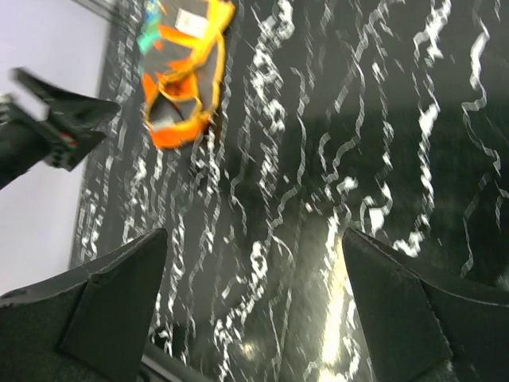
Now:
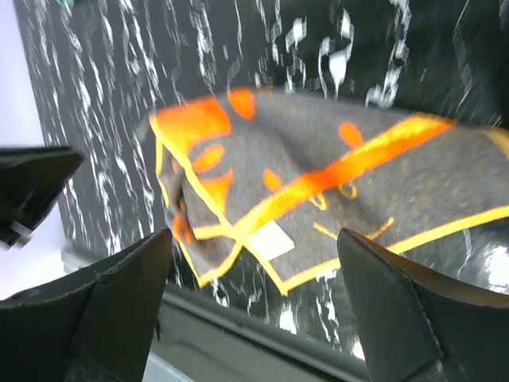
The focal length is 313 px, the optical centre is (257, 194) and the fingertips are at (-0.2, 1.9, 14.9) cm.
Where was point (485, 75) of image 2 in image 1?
[483, 255]
